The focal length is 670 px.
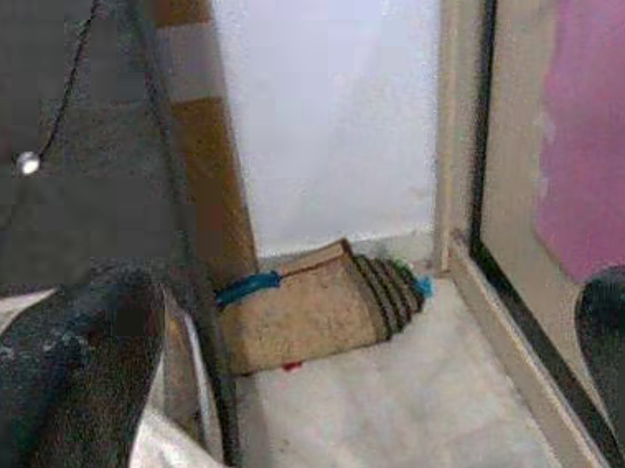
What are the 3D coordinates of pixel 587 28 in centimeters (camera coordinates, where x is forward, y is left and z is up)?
(74.8, -30.9, 23.0)

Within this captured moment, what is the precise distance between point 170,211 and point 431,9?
0.610m

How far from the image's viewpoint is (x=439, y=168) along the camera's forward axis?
123.5 centimetres

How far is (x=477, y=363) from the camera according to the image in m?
1.118

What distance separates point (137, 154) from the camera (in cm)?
69.5

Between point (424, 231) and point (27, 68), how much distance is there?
2.774ft

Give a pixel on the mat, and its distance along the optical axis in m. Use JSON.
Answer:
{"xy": [320, 308], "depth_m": 1.147}

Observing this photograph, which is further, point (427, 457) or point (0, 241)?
point (427, 457)

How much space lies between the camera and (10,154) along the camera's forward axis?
675 mm

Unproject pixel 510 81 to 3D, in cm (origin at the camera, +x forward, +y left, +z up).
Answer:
(95.0, -28.1, 21.6)

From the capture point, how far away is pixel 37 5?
0.608 meters

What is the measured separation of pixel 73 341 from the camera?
7.0 centimetres

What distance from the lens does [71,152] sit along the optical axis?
0.683 metres

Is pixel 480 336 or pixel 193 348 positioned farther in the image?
pixel 480 336

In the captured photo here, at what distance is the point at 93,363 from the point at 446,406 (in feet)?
3.399

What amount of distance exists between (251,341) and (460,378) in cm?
35.0

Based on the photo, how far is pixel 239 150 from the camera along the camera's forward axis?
1.154 m
